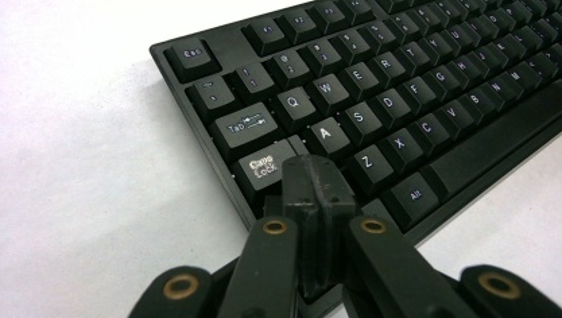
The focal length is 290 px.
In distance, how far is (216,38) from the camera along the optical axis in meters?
0.133

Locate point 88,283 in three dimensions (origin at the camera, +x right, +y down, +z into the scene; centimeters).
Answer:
(-6.6, 4.3, 9.9)

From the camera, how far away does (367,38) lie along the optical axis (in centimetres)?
15.2

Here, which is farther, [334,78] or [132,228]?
[334,78]

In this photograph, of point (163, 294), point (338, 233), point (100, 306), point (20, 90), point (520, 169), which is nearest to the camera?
point (163, 294)

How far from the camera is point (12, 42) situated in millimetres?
135

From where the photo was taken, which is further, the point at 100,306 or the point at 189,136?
the point at 189,136

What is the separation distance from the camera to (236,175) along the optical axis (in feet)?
0.358

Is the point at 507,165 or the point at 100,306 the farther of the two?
the point at 507,165

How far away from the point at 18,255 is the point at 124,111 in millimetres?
66

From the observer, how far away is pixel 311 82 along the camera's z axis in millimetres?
130

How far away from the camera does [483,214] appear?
0.141m

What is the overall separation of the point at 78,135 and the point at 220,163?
64mm

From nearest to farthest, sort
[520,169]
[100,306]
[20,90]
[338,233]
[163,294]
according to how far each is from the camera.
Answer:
[163,294] < [338,233] < [100,306] < [20,90] < [520,169]

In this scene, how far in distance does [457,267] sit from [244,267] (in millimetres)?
114

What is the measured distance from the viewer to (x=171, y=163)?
12.4 centimetres

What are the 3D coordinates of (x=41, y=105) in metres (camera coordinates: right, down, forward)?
(-0.102, -0.023, 0.124)

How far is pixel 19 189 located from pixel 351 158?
4.99 inches

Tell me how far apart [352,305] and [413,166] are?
0.079 meters

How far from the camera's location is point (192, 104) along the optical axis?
0.392ft

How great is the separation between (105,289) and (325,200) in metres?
0.083

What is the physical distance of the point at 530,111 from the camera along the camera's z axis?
0.502 feet

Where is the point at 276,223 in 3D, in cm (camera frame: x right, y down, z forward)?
(-0.1, 1.5, 6.9)
